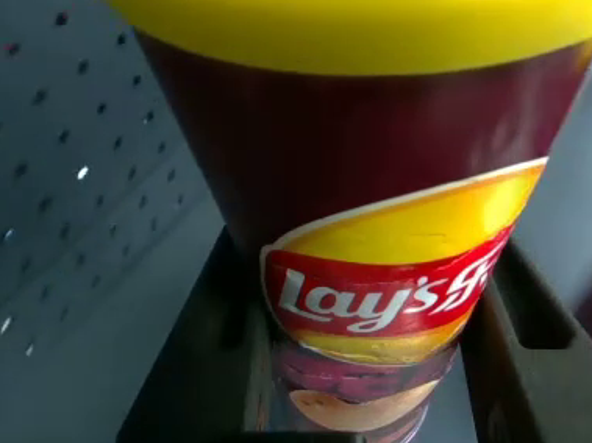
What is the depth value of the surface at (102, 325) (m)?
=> It's roughly 0.304 meters from the lens.
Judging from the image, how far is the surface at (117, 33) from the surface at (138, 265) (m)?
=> approx 0.141 meters
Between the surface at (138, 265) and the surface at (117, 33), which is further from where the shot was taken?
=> The surface at (138, 265) is farther.
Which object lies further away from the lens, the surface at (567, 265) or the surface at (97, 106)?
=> That's the surface at (567, 265).
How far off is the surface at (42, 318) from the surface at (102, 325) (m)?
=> Roughly 0.034 meters in a straight line.
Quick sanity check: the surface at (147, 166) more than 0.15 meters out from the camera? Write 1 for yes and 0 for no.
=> 1
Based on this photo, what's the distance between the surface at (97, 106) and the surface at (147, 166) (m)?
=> 0.051 meters
